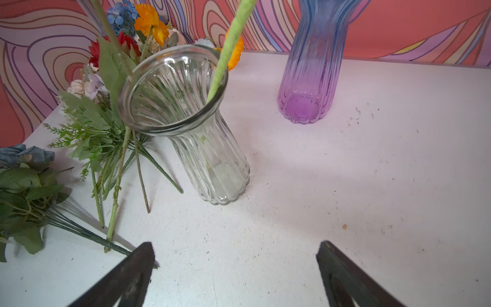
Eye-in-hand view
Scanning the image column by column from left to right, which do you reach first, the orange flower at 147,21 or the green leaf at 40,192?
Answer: the green leaf
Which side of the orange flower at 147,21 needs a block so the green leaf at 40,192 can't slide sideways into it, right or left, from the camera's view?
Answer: left
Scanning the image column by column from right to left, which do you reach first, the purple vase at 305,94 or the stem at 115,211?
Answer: the purple vase
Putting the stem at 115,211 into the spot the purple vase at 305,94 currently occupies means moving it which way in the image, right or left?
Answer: right
